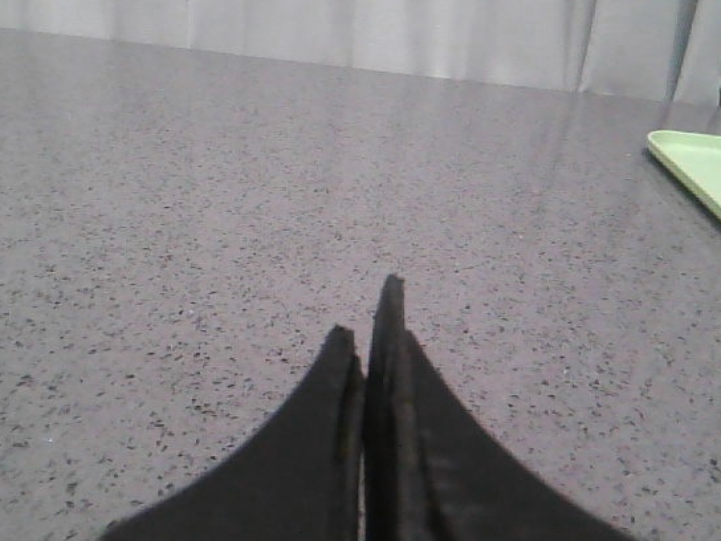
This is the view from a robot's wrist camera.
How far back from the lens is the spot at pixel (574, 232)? 14.9in.
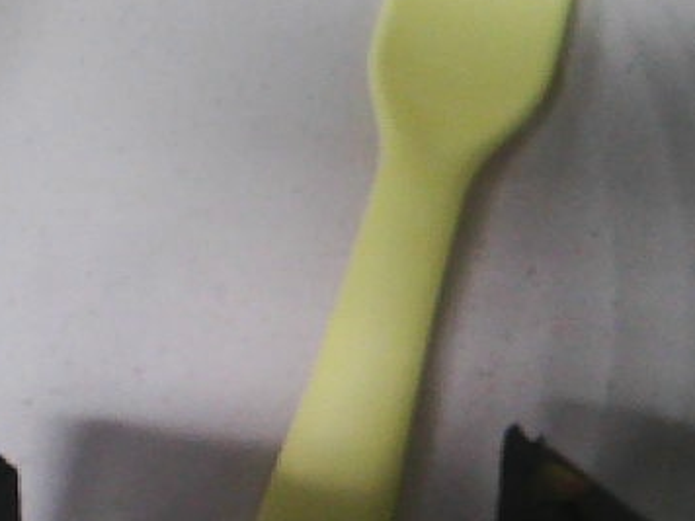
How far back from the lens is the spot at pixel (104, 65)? 5.7in.
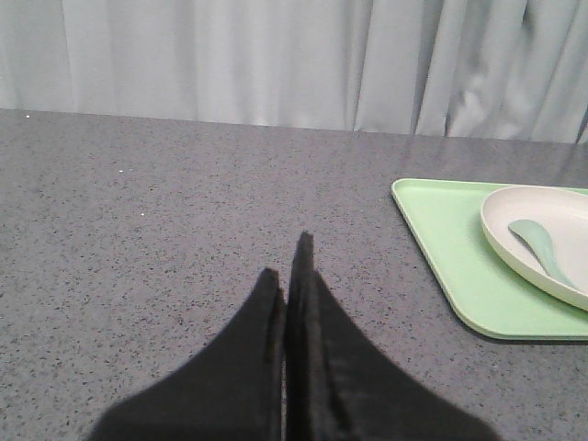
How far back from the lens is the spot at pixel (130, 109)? 27.9in.
